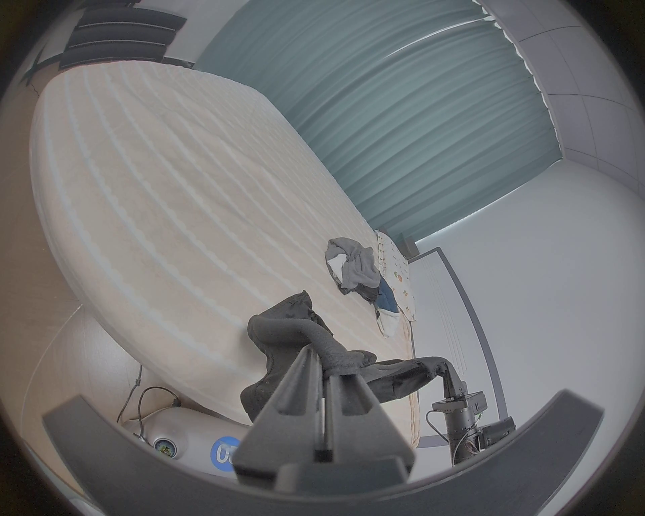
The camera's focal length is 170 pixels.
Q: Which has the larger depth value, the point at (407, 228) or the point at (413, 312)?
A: The point at (407, 228).
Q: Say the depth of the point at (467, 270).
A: About 106.6 cm.
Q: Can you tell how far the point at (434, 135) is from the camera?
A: About 116.1 cm.
